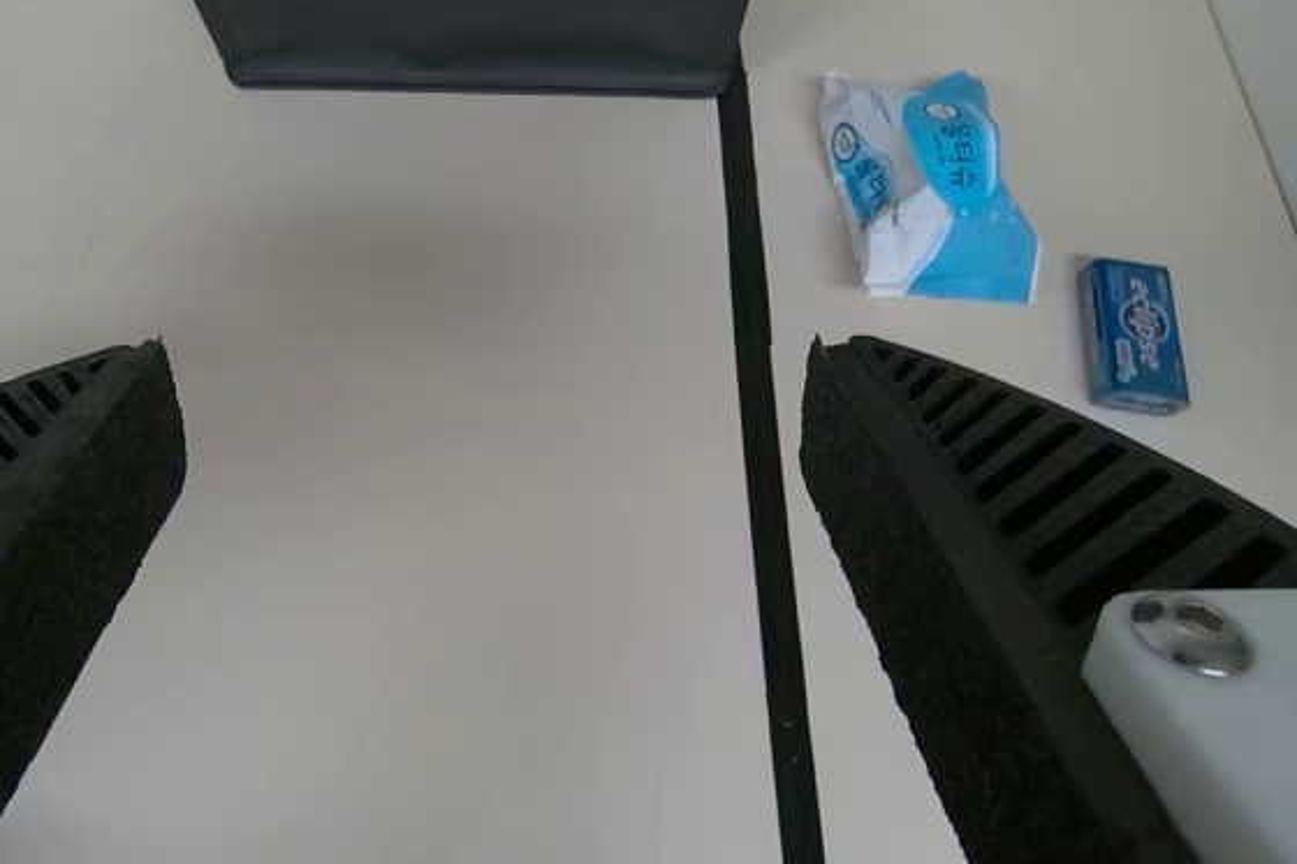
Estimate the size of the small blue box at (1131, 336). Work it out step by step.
True size ≈ 7.8 cm
Edge pixels: (1120, 263), (1142, 410)
Apparent size = sqrt((1142 - 1120)^2 + (410 - 263)^2) = 149 px
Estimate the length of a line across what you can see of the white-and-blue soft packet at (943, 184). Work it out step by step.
True size ≈ 7.9 cm
Edge pixels: (845, 212), (999, 169)
Apparent size = sqrt((999 - 845)^2 + (212 - 169)^2) = 160 px
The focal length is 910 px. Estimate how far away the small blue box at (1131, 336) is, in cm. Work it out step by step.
Distance = focal length * true size / apparent size = 910 * 7.8 / 149 = 47.6 cm
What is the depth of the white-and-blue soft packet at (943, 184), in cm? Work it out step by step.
Distance = focal length * true size / apparent size = 910 * 7.9 / 160 = 44.9 cm
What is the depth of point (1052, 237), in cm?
50.2
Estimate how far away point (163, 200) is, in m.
0.50
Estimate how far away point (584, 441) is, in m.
0.45
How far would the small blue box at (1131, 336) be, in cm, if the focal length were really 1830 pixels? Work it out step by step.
Distance = focal length * true size / apparent size = 1830 * 7.8 / 149 = 95.8 cm
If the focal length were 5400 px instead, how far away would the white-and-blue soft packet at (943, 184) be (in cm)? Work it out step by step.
Distance = focal length * true size / apparent size = 5400 * 7.9 / 160 = 266.6 cm
